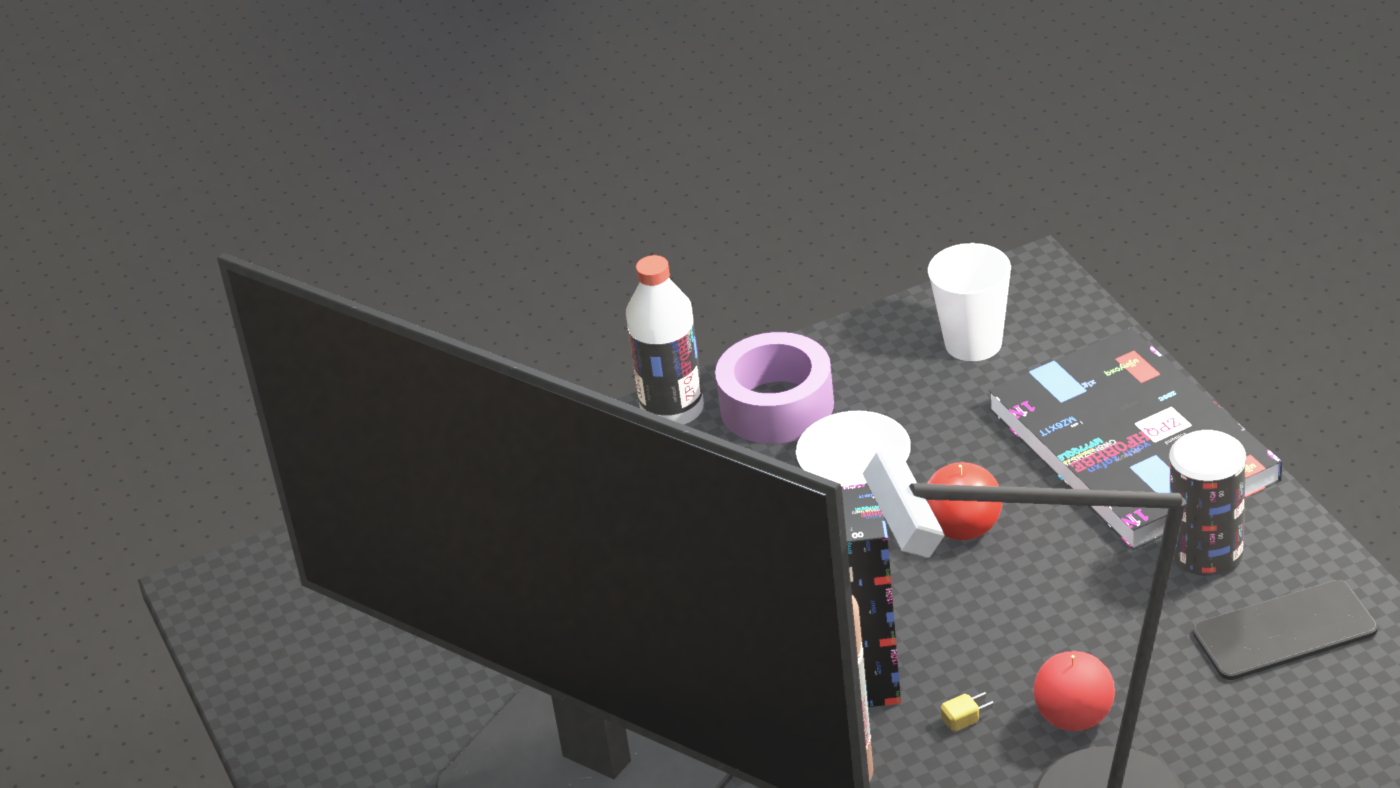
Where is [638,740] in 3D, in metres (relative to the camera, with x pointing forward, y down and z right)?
(2.516, 0.299, -0.053)

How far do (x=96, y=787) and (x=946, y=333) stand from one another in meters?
1.35

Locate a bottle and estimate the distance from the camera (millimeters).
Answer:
[664, 345], 2783 millimeters

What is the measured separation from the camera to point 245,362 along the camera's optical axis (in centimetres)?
241.6

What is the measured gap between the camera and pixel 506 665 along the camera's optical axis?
245.7cm

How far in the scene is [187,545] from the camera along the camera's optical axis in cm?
394.4

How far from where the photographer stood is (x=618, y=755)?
2477 mm

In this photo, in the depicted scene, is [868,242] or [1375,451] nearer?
[1375,451]

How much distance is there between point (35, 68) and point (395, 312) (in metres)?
1.01

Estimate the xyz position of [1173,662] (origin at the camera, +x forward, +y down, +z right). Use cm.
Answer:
(253.7, 23.3, 41.1)

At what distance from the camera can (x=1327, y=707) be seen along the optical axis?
2.48 meters

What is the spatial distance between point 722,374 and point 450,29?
85.79 inches

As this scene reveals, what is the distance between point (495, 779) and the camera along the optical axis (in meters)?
2.50

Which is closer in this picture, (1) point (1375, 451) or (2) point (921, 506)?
(2) point (921, 506)

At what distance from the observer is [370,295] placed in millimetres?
4333

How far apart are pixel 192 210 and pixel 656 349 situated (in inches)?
76.01

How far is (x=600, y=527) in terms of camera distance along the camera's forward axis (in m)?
2.25

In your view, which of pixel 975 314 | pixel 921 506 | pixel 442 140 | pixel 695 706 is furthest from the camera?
pixel 442 140

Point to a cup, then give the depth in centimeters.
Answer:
(971, 299), 281.5 centimeters
